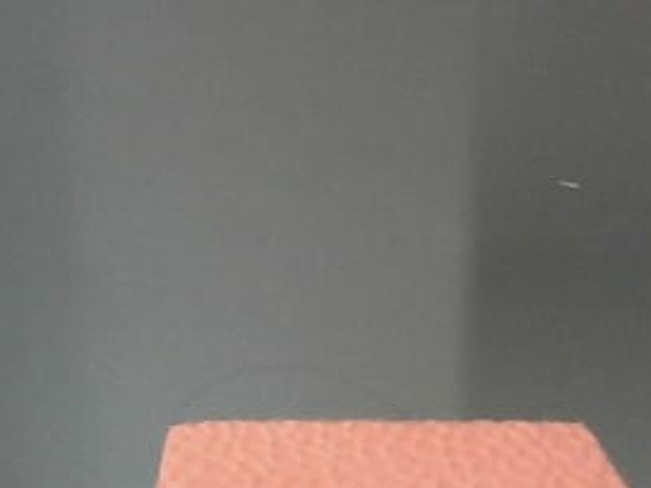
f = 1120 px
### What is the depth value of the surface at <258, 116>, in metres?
Depth: 0.263 metres.

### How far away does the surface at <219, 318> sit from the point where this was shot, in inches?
About 10.5 inches from the camera.

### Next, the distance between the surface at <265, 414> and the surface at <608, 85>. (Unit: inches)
The distance is about 4.4 inches.

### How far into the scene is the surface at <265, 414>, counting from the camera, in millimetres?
The surface at <265, 414> sits about 268 millimetres away.

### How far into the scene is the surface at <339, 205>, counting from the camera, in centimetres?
I'd estimate 26.4 centimetres.

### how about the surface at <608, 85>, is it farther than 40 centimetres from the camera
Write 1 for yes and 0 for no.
0

